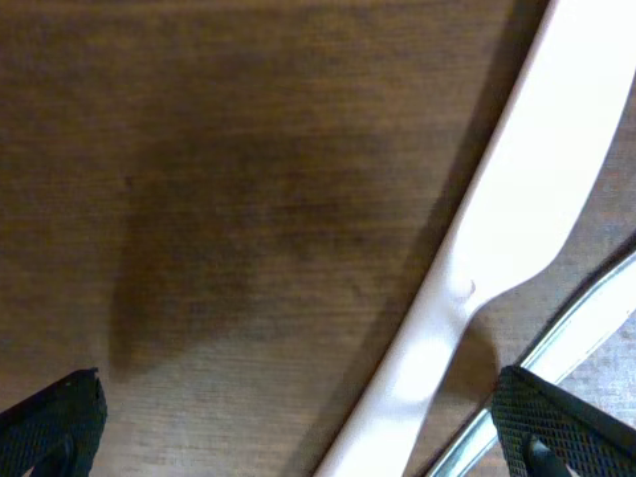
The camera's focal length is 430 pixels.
Operator: How far left/right must the TCP travel to sit in line with the spoon handle located at (599,309)? Measure in cm. No need to be exact.
Robot: Right 7 cm
Operator: Quick one: depth of the spoon handle located at (599,309)? Measure in cm. No need to be exact.
Robot: Roughly 10 cm
